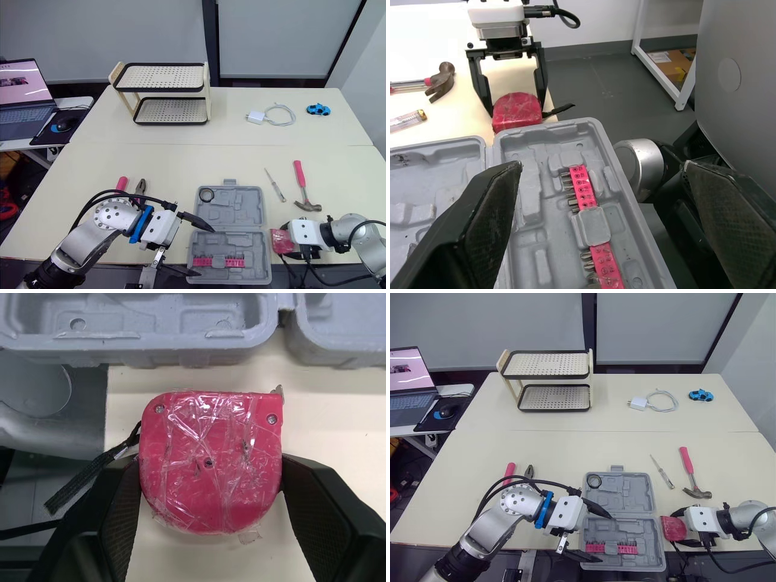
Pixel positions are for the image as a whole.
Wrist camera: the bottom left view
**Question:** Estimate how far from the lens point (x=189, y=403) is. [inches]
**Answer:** It's 3.6 inches away.

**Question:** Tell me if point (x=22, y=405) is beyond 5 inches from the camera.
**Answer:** Yes.

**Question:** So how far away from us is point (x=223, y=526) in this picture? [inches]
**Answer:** 3.4 inches from the camera.

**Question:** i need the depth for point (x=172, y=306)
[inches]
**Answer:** Maybe 4.3 inches.

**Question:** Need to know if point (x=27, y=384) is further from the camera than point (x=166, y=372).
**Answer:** Yes.

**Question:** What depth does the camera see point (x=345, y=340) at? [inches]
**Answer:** About 3.7 inches.

